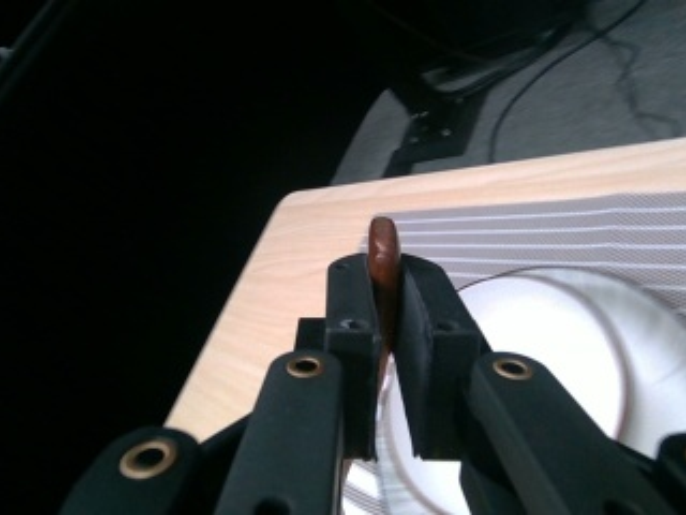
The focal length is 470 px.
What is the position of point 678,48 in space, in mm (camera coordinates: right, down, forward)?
(779, -486, 1089)

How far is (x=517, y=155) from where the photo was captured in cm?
125.0

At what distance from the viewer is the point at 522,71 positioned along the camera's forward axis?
4.633ft

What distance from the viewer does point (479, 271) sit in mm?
345

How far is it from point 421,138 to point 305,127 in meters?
0.43

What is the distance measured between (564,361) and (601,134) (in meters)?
1.10

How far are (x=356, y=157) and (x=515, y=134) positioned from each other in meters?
0.47

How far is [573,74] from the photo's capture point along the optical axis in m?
1.27

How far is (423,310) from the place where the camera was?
0.08 m

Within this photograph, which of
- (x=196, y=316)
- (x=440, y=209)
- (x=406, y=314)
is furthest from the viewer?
(x=196, y=316)

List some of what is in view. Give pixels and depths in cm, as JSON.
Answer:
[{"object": "spoon handle", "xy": [384, 258], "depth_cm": 9.5}]

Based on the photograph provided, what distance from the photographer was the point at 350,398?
0.250 ft

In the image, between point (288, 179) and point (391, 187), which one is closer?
point (391, 187)

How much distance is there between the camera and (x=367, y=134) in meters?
1.48

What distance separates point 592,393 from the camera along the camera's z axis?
18.9 centimetres

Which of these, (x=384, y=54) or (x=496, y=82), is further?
(x=496, y=82)

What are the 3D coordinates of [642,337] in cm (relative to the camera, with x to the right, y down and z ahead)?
(13.7, 3.7, 21.5)

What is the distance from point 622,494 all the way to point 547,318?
18.4 cm
